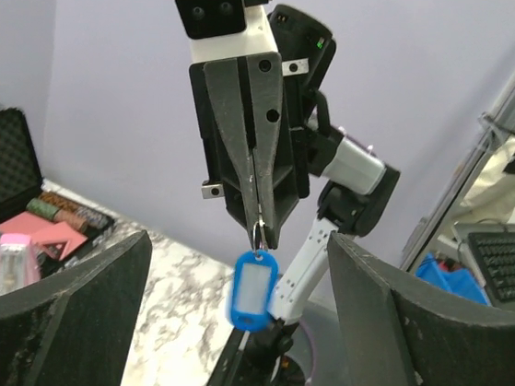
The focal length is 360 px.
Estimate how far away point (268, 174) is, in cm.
20.1
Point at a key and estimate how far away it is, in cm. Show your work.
Pixel: (251, 289)
Endpoints: (232, 286), (271, 293)
Size in pixels = sqrt((271 - 232)**2 + (293 - 286)**2) = 40 px
Real size ~ 2.0 cm
Depth = focal length * real size / size in pixels = 360 * 2.0 / 40 = 18.0 cm
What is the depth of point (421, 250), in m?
0.834
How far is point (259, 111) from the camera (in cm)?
21.9
